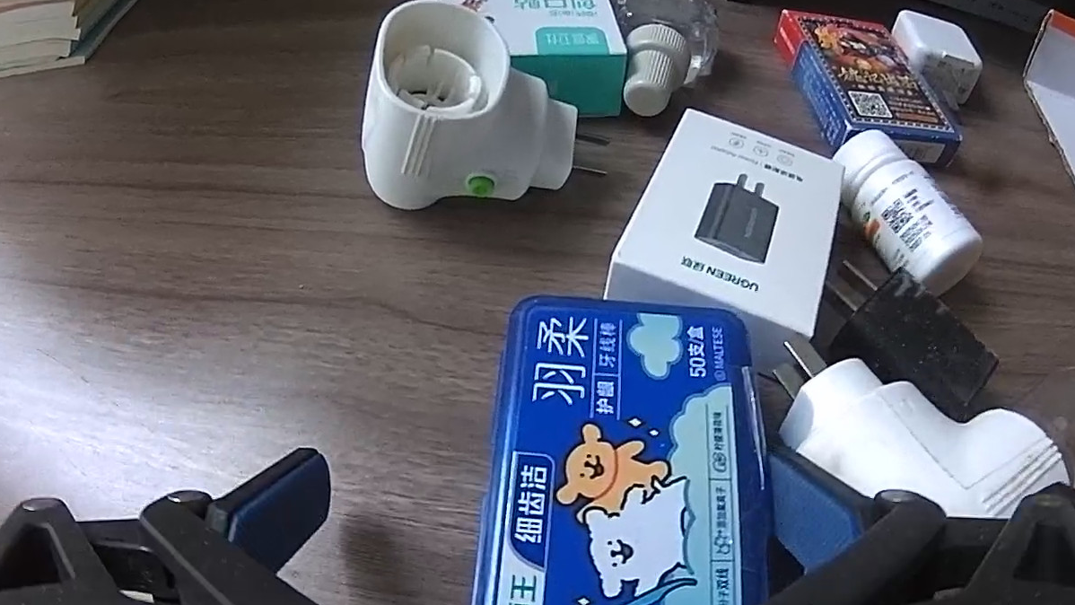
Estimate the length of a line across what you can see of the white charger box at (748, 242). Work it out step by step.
Physical size ~ 5.7 cm
Endpoints: (643, 193), (823, 277)
Apparent size = sqrt((823 - 643)**2 + (277 - 193)**2) = 199 px
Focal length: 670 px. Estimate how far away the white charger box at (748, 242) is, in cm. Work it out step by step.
Depth = focal length * physical size / apparent size = 670 * 5.7 / 199 = 19.2 cm
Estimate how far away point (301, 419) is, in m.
0.17
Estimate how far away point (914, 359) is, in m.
0.16
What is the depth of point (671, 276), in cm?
17.4
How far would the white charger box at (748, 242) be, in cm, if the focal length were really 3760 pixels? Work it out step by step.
Depth = focal length * physical size / apparent size = 3760 * 5.7 / 199 = 107.7 cm
